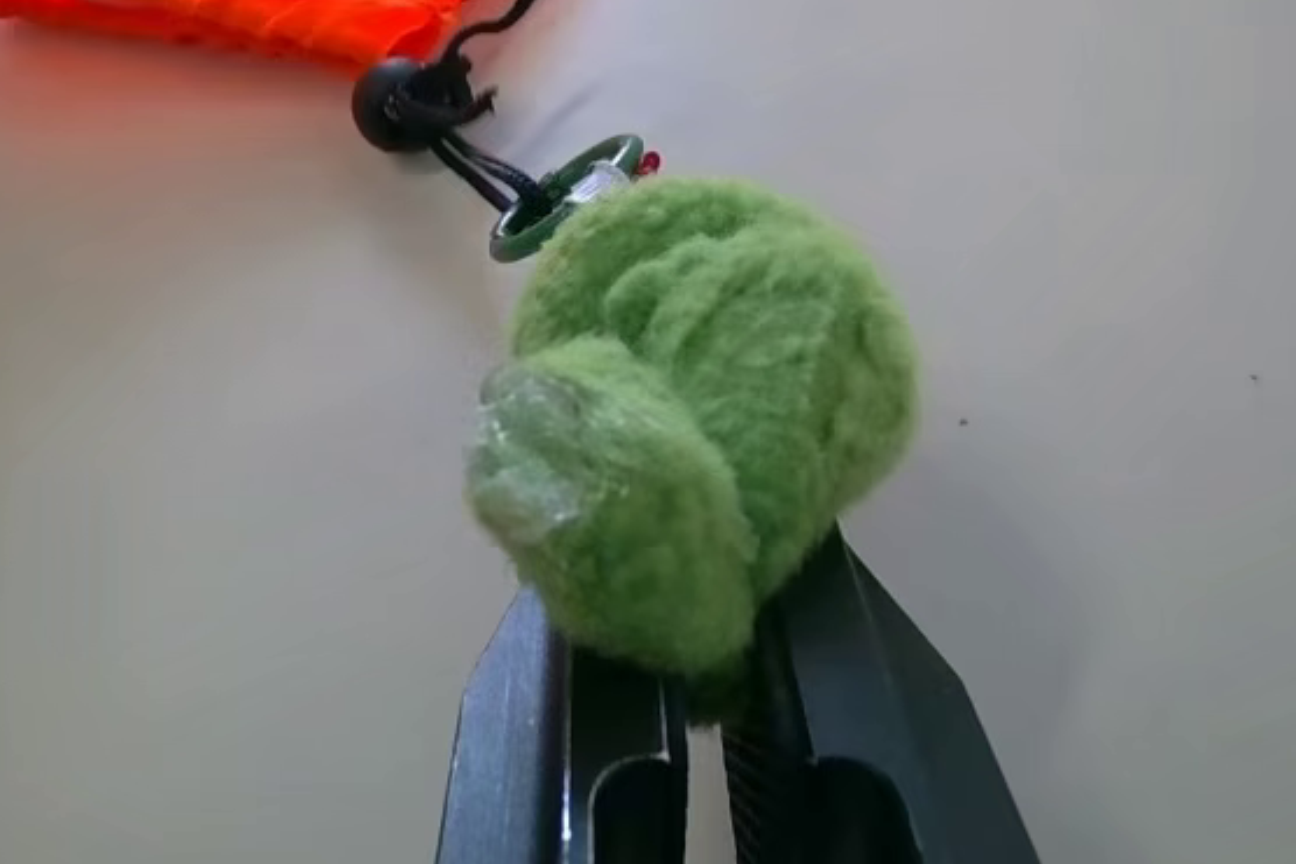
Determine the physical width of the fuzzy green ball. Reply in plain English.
I'd put it at 3.3 cm.

